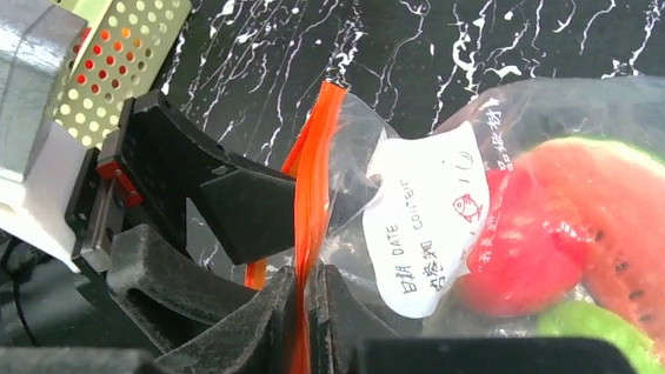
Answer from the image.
Prompt: Which way — left or right — should the gripper slide to line up with the pale green slotted basket at [131, 1]?
Response: left

Prompt: Does sliding the pale green slotted basket at [131, 1] across to the watermelon slice at [643, 215] bring it closer to the camera or take it farther from the camera?
Response: closer

Prompt: with the pale green slotted basket at [131, 1] as reference, is the watermelon slice at [643, 215] up or down in the image
Response: down

Prompt: Right or left: which way would the watermelon slice at [643, 215] need to move to be horizontally centred in the frame?
Response: left

